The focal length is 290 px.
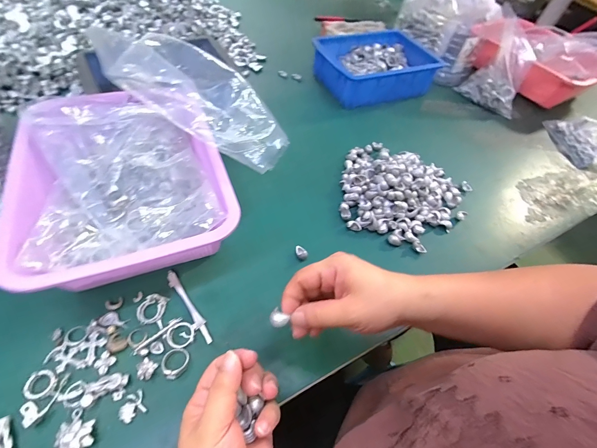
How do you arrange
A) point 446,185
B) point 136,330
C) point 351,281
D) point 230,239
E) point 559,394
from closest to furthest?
point 559,394 → point 351,281 → point 136,330 → point 230,239 → point 446,185

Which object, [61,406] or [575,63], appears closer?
[61,406]

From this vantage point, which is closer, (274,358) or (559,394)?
(559,394)

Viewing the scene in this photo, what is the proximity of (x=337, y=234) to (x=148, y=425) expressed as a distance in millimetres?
293

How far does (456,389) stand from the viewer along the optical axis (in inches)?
7.98

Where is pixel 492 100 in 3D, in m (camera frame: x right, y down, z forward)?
(0.416, -0.265, 0.632)

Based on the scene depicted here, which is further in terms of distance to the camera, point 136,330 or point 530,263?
point 530,263

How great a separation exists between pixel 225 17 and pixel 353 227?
0.720 metres

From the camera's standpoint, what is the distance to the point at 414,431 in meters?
0.200

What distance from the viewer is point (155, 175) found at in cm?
38.9

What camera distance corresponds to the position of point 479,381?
196 millimetres

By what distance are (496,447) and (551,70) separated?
760 millimetres

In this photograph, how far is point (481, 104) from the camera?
0.648 metres

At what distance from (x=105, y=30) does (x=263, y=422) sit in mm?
731

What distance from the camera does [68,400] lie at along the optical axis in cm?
26.6

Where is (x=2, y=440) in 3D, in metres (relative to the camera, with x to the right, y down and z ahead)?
(-0.245, 0.179, 0.243)

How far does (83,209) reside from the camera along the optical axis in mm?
348

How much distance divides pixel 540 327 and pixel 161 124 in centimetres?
49.7

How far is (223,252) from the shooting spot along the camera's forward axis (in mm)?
378

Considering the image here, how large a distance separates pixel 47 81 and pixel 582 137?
101.9cm

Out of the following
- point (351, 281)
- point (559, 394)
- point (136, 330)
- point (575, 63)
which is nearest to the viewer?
point (559, 394)

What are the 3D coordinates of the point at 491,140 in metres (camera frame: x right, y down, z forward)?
(0.395, -0.170, 0.601)

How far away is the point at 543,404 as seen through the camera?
0.161 meters
